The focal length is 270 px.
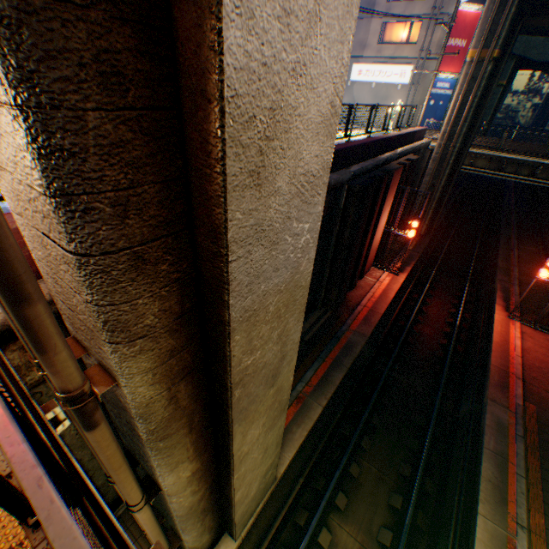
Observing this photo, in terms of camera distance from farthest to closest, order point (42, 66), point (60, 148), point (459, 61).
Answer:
point (459, 61), point (60, 148), point (42, 66)

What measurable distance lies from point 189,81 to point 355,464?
10.6m

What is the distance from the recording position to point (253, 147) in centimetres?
182

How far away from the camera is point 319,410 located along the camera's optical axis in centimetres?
902

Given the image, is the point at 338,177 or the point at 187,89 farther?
the point at 338,177

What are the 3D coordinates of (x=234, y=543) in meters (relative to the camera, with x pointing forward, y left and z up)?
(6.27, 0.91, -6.14)

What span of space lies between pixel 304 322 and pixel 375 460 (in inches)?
218

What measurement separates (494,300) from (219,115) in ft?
59.9

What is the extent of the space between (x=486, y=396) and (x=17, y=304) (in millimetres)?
13058

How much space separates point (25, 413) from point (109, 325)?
1187 mm

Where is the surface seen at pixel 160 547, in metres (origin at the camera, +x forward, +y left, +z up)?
(2.07, 0.86, -2.06)

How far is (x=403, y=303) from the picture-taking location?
16375 millimetres

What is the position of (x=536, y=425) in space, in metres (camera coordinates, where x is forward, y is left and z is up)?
(9.13, -8.72, -5.01)

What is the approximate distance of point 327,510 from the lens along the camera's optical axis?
7848 millimetres

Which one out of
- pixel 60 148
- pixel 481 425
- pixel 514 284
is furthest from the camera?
pixel 514 284

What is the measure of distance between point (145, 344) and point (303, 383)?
27.8 ft

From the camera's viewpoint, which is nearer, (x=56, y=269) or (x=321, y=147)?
(x=56, y=269)

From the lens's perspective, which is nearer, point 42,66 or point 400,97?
point 42,66

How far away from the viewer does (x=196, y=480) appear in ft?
13.6

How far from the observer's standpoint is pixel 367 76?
93.0 feet

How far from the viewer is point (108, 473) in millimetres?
3854

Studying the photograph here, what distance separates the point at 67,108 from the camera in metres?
1.31

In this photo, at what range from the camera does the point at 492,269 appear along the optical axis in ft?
61.9
